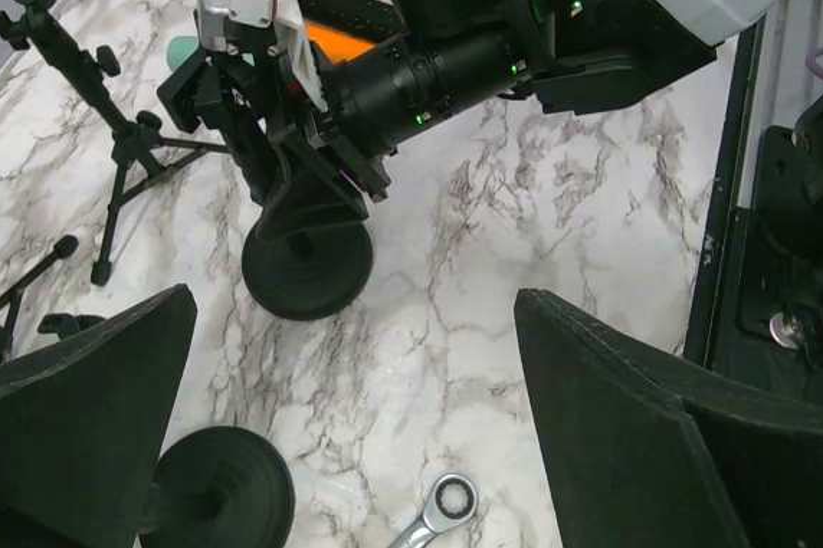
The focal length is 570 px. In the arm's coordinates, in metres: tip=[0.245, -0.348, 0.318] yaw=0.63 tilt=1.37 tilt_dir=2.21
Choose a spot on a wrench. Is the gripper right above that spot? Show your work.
Wrench: pixel (433, 521)
Spot straight below the gripper: (406, 452)
Offset right in the image ≈ 0.018 m
Offset up in the image ≈ -0.047 m
Image right, in the arm's axes = (cos(yaw), sin(yaw)) = (cos(0.63), sin(0.63)) = (0.808, 0.589)
Image up, in the arm's axes = (-sin(yaw), cos(yaw)) = (-0.589, 0.808)
Move = offset right × image right + offset up × image up = 0.018 × (0.808, 0.589) + (-0.047) × (-0.589, 0.808) = (0.042, -0.027) m
Goal = tip + move = (0.245, -0.348) + (0.042, -0.027) = (0.287, -0.375) m
Length of the move = √(0.042² + (-0.027)²) = 0.050 m
Lined up (within 0.02 m)? 0.050 ≥ 0.02, so no
